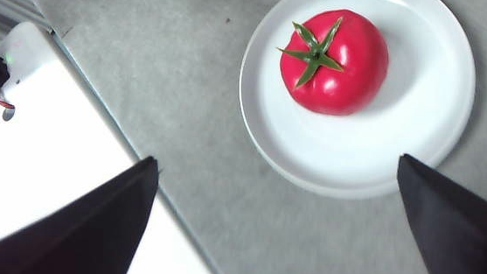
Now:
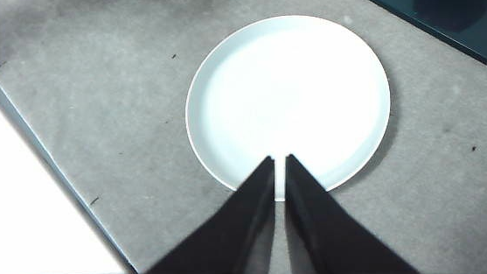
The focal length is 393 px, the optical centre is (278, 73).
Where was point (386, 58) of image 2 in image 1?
[473, 22]
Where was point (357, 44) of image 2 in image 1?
[435, 6]
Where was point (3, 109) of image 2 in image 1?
[75, 76]
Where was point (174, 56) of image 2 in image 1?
[228, 20]
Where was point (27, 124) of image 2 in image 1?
[96, 92]
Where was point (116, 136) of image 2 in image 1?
[176, 107]
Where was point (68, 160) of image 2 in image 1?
[134, 130]
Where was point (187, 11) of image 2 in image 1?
out of view
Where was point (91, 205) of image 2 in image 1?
hidden
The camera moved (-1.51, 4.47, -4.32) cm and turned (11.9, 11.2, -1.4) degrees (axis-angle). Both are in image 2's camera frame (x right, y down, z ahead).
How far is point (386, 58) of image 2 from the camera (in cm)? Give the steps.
In image 1: (473, 22)
Lens distortion: small
Without the rotation = (473, 22) rotated by (-11.9, -11.2, 1.4) degrees = (384, 108)
Disparity in y = 108 - 58 = 50 px
Pixels from centre = 108 - 73 = 35 px
Depth = (focal length * move down - pixels from centre * move ahead) / disparity = (393 * 4.47 - 35 * (-4.32)) / 50 = (1756.71 - (-151.2)) / 50 = 1907.91 / 50 = 38.2 cm
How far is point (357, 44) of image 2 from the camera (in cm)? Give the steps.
In image 1: (435, 6)
Lens distortion: small
Without the rotation = (435, 6) rotated by (-11.9, -11.2, 1.4) degrees = (350, 93)
Disparity in y = 93 - 44 = 49 px
Pixels from centre = 93 - 73 = 20 px
Depth = (focal length * move down - pixels from centre * move ahead) / disparity = (393 * 4.47 - 20 * (-4.32)) / 49 = (1756.71 - (-86.4)) / 49 = 1843.11 / 49 = 37.6 cm
